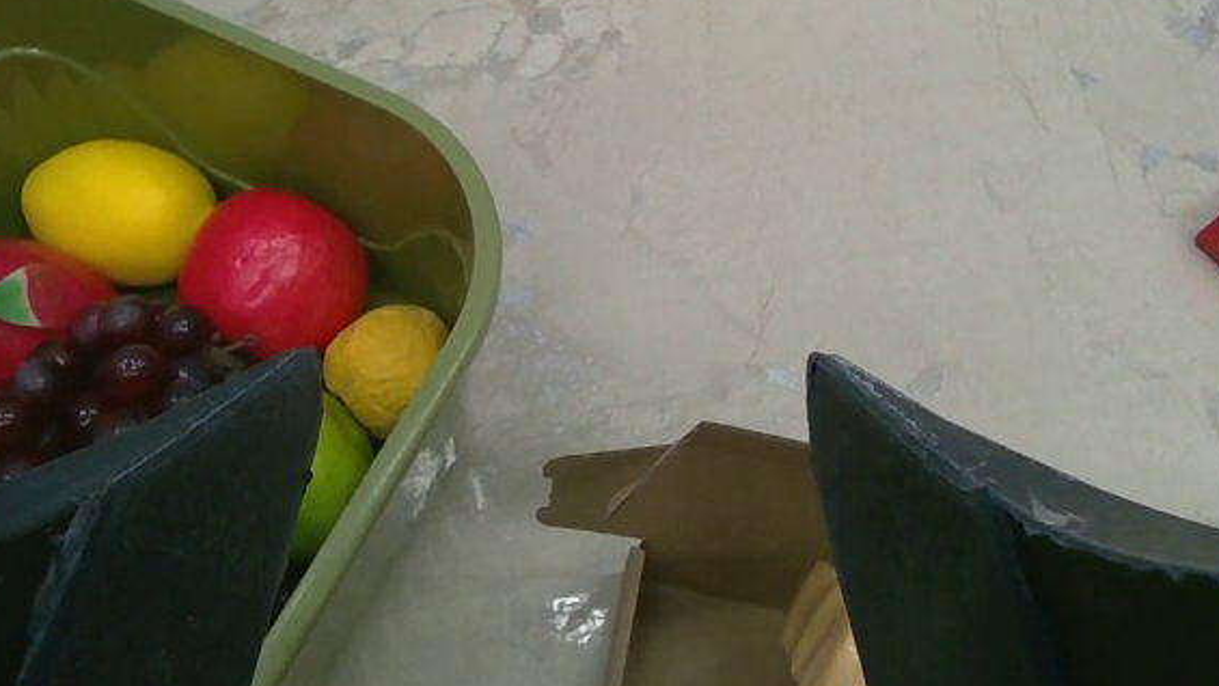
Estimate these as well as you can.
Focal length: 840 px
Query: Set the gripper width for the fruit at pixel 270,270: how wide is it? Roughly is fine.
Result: Something like 7 centimetres.
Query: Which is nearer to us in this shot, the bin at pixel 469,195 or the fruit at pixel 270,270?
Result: the bin
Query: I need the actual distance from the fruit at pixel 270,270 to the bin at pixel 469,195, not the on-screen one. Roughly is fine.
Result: 11 centimetres
